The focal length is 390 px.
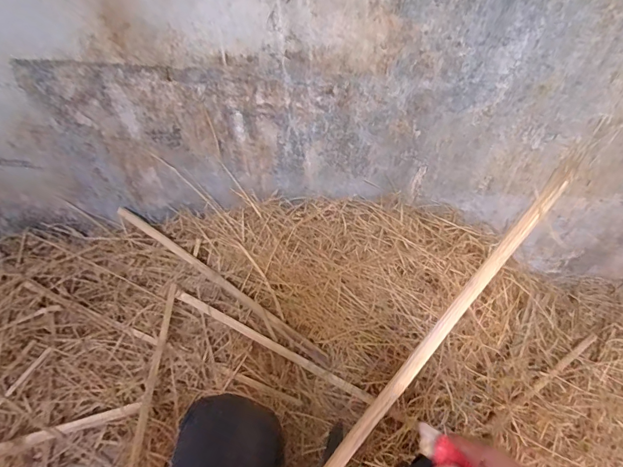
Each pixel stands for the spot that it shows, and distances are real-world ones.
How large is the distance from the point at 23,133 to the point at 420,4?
88.6cm

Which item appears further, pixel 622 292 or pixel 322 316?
pixel 622 292

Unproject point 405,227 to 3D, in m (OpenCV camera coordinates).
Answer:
(0.230, -0.012, 0.927)

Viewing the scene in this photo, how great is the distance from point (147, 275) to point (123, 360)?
0.213 meters

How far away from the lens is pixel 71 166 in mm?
1061

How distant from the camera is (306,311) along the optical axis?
0.938 metres

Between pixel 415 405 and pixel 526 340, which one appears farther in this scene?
pixel 526 340

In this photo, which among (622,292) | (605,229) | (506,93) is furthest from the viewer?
(622,292)

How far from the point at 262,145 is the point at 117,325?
54.9 cm

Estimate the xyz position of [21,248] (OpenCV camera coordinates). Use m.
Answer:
(-0.791, 0.049, 1.193)

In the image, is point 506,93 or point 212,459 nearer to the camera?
point 212,459

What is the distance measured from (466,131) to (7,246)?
1.249 meters

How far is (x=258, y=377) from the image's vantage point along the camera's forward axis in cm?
88.5

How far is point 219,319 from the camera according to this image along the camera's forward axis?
94.9 cm

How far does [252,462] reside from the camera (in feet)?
1.499

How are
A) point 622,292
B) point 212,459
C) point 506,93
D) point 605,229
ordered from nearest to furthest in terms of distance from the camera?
point 212,459 → point 506,93 → point 605,229 → point 622,292

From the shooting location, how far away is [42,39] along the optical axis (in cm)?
81.0

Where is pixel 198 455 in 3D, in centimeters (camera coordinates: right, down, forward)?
(-13.0, 26.2, 46.3)

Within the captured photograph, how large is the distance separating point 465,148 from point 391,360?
51.2cm

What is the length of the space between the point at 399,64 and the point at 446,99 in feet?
0.395

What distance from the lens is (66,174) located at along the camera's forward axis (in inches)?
42.83

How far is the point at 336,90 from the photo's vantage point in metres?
0.803

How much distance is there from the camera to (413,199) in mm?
969
